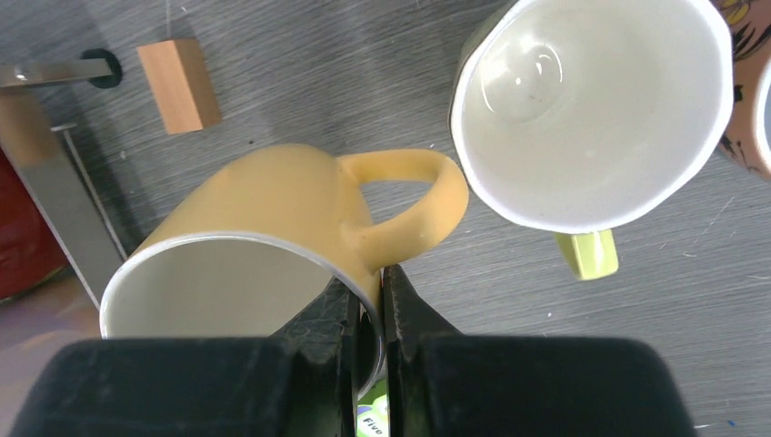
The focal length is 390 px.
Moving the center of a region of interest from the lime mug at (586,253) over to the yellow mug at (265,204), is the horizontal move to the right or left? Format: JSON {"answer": "left"}
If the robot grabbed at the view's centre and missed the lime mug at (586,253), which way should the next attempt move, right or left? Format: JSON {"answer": "right"}
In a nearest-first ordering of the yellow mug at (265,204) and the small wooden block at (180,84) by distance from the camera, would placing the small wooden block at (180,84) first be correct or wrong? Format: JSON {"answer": "wrong"}
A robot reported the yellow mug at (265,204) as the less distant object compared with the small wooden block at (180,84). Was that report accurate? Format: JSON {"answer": "yes"}
